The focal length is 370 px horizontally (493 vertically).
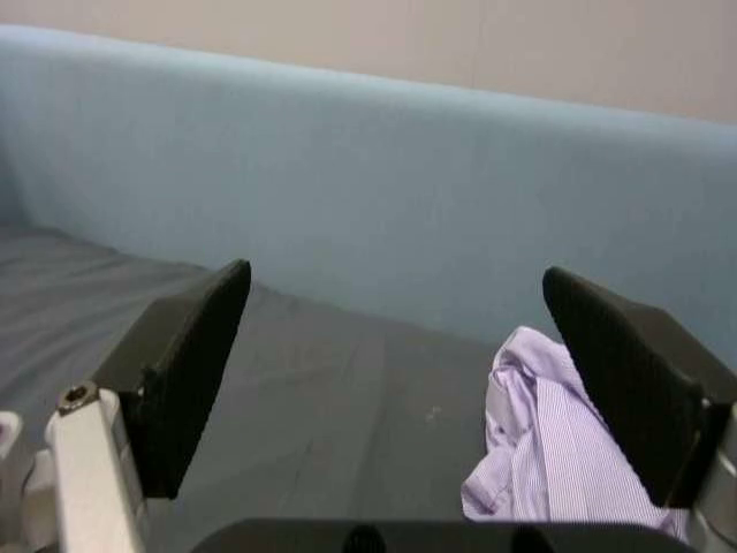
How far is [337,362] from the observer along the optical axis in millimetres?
598

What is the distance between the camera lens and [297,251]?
2.770 ft

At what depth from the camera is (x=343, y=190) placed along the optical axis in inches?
31.18

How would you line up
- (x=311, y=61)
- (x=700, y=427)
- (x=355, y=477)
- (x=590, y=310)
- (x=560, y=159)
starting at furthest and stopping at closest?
(x=311, y=61)
(x=560, y=159)
(x=355, y=477)
(x=590, y=310)
(x=700, y=427)

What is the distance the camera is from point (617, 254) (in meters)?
0.707

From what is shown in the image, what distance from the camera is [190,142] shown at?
2.747 ft

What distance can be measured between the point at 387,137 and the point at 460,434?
0.453 metres

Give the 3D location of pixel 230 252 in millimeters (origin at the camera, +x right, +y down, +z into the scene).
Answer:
(-315, -41, 872)

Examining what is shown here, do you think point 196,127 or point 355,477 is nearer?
point 355,477

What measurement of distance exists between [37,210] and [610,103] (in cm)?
138.8

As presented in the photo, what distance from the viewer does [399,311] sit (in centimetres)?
82.6

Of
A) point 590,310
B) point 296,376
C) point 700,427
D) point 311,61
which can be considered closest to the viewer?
point 700,427

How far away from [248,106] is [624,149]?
73.2 centimetres

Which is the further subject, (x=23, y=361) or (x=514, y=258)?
(x=514, y=258)

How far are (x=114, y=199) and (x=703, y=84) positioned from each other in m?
1.299

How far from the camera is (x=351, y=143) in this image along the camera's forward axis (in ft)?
2.512

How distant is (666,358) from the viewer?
0.269ft

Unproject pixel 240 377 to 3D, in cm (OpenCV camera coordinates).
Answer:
(-17.4, 10.5, 51.7)

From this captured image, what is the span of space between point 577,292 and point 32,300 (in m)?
0.762

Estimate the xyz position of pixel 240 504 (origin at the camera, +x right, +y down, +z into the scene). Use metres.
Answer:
(-0.123, 0.167, 0.363)

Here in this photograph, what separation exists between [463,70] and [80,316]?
2.601ft

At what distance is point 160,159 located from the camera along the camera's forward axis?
2.832 feet
